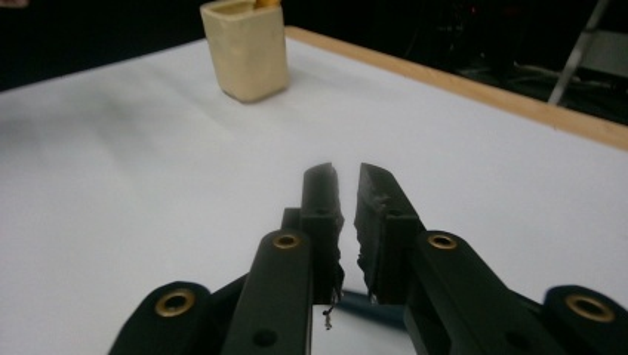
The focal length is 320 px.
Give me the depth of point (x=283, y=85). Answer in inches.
17.3 inches
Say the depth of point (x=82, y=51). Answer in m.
0.937 meters
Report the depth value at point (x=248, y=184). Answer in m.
0.303 meters
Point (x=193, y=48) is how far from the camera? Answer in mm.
605 millimeters
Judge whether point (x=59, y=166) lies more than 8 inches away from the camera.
yes
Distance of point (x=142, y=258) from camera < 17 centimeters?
no
